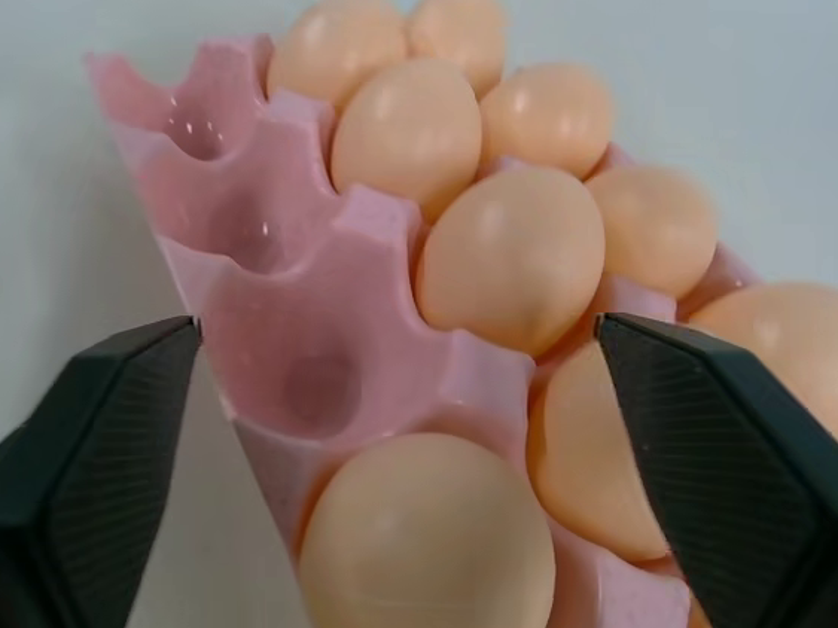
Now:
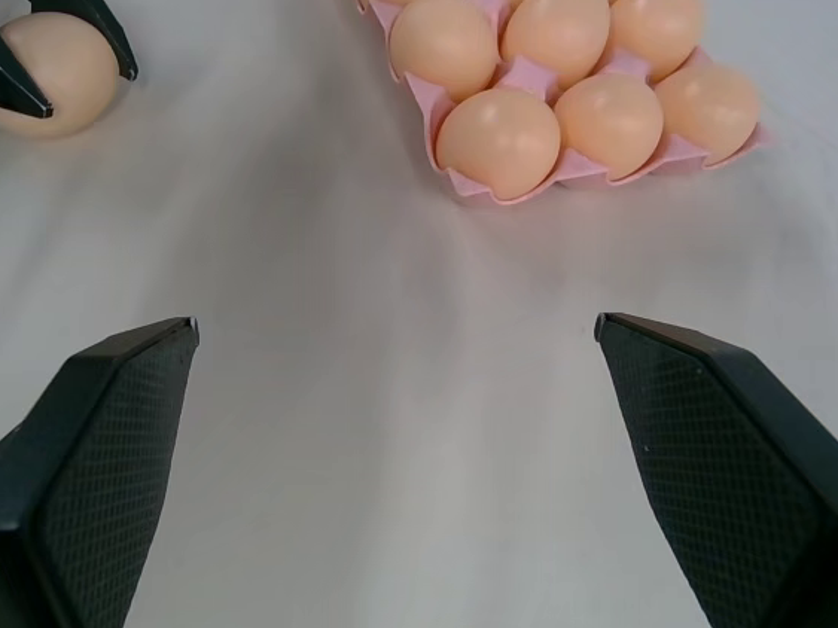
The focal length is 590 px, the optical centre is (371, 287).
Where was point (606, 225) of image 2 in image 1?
out of view
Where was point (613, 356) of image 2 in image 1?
on the gripper
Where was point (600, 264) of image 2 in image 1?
out of view
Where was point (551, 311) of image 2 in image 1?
out of view
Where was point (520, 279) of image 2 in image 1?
out of view
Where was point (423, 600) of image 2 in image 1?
out of view
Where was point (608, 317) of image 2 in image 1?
on the gripper
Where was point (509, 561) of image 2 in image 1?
out of view
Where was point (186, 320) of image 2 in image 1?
on the gripper
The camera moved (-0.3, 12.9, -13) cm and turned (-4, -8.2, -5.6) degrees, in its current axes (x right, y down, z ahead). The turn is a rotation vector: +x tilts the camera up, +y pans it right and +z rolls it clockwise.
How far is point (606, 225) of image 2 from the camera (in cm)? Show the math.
Match in image 1: out of view, so can't triangulate
Depth ~ 23.9 cm
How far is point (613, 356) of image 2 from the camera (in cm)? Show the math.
Match in image 1: it moves with the camera, so can't triangulate
Depth ~ 9.9 cm
